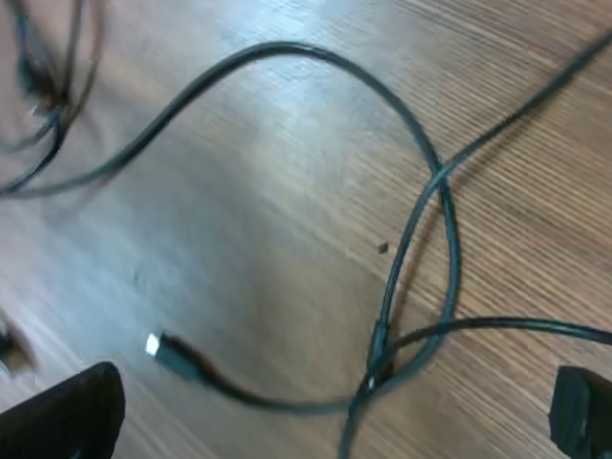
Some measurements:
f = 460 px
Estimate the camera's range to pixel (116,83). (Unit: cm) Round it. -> 24 centimetres
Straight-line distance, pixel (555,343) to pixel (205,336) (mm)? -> 157 millimetres
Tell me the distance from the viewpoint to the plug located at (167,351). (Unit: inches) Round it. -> 9 inches
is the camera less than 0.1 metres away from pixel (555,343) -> nope
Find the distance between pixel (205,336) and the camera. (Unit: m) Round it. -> 0.23 metres
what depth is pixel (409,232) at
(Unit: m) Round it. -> 0.19 metres
